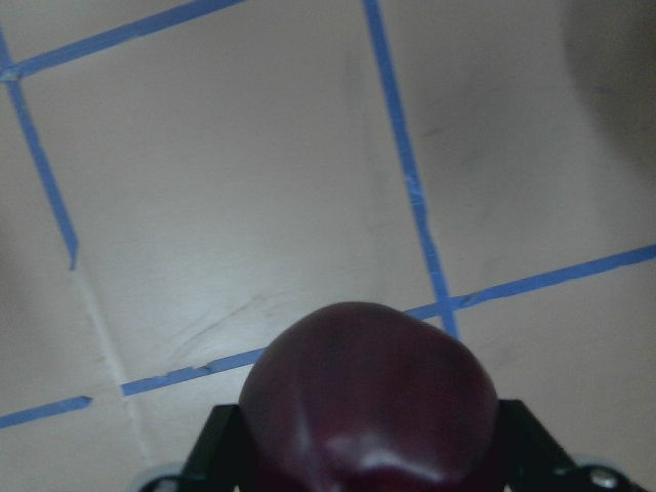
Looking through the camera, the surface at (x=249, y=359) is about 353mm away.
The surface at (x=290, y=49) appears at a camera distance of 306mm.
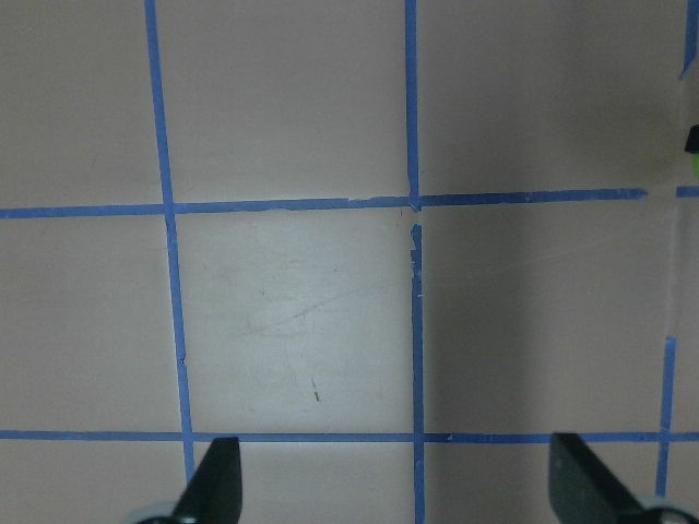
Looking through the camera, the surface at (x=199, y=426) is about 531mm away.
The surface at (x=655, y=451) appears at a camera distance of 499mm.
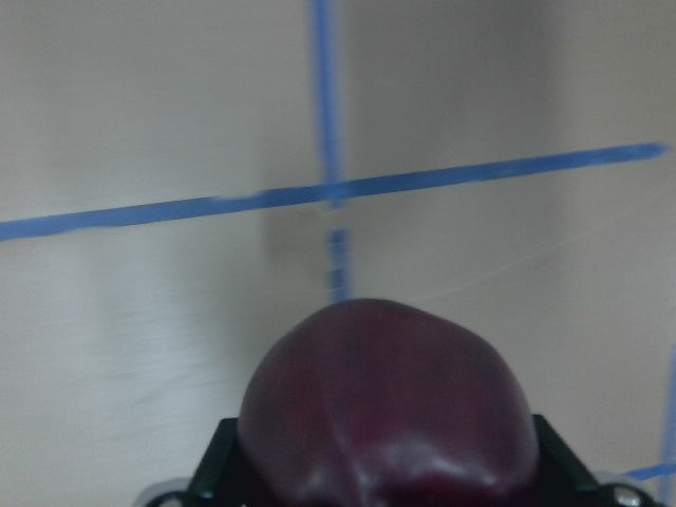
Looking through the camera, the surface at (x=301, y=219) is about 268mm away.
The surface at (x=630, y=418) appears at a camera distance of 344mm.
